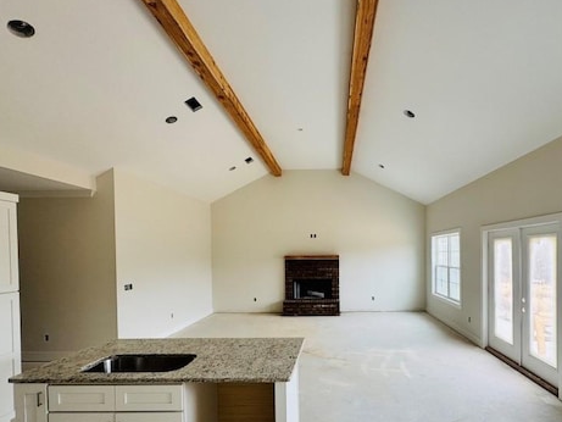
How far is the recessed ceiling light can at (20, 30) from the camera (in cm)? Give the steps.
Edges: (6, 23), (35, 34)
Real span ≈ 21.9 cm
Span in pixels = √((35 - 6)² + (34 - 23)²) = 31 px
Focal length ≈ 330 px
Distance = focal length × real span / span in pixels = 330 × 21.9 / 31 = 233.1 cm
